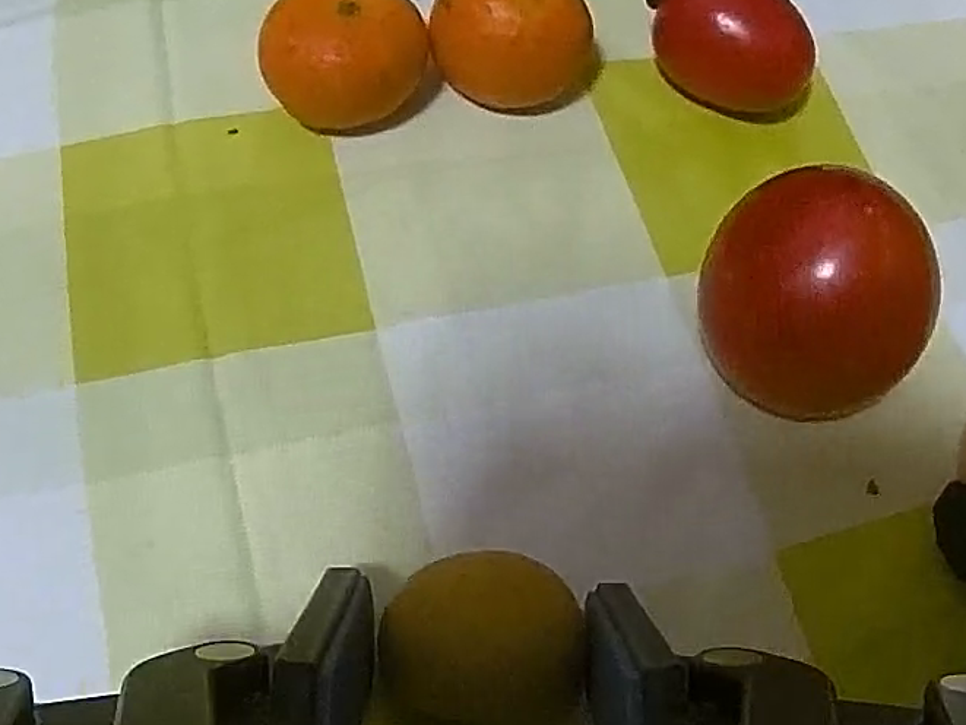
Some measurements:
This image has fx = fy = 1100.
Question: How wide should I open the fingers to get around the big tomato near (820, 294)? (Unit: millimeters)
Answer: The big tomato near (820, 294) measures 44 millimeters across.

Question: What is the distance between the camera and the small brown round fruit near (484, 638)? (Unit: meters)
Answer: The distance from the camera to the small brown round fruit near (484, 638) is 0.140 meters.

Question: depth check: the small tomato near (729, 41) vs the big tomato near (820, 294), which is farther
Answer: Of the pair the small tomato near (729, 41) and the big tomato near (820, 294), the one farther out is the small tomato.

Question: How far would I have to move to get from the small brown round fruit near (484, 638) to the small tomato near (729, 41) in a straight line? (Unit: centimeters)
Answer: From the small brown round fruit near (484, 638) to the small tomato near (729, 41) it is 13.0 centimeters.

